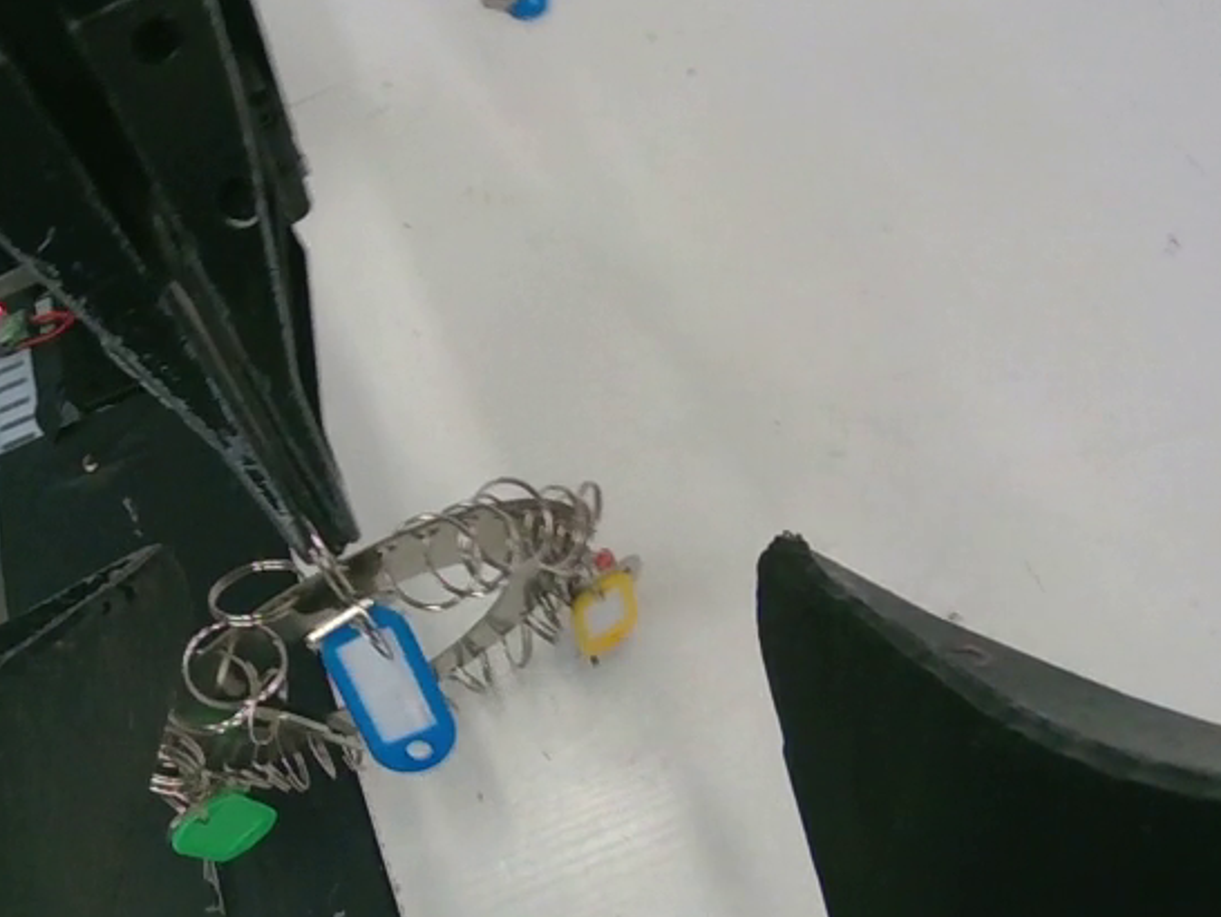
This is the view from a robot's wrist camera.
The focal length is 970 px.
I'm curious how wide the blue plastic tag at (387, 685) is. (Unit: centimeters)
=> Roughly 2.1cm.
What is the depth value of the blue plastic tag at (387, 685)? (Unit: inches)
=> Roughly 8.6in.
